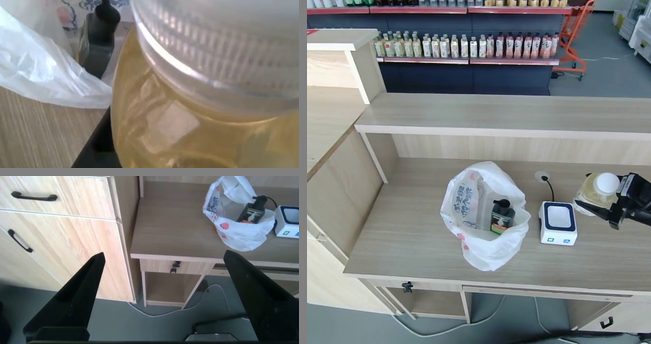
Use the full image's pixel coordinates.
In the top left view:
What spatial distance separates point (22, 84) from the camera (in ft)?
0.96

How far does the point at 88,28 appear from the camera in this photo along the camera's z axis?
29.9 cm

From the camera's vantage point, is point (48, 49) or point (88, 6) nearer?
point (48, 49)

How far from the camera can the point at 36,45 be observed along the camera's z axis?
268 millimetres

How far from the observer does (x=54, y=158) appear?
308mm

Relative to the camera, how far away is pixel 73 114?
346mm

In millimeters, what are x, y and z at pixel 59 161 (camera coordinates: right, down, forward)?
(-113, 98, 308)

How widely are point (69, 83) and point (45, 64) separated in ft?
0.10

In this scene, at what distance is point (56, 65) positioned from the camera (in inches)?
10.63

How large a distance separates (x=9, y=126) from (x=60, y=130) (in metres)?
0.06

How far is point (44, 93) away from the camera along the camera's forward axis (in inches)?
11.92

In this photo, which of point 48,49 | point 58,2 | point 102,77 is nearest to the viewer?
point 48,49

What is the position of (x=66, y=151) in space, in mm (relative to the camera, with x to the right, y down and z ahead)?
(-107, 88, 317)

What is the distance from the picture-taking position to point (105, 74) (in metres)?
0.33

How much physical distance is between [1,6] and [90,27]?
8.9 cm

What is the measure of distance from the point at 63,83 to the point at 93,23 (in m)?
0.08

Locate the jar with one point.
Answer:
(223, 135)

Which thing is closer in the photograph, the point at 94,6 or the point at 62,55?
the point at 62,55
